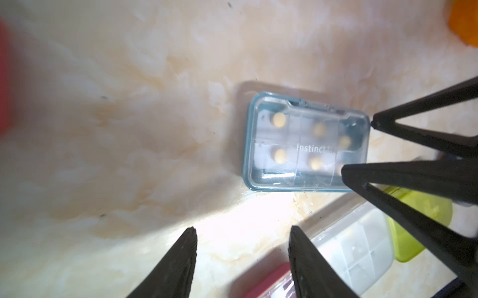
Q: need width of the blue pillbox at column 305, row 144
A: 2.7 inches
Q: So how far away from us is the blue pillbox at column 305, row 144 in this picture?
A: 5.6 inches
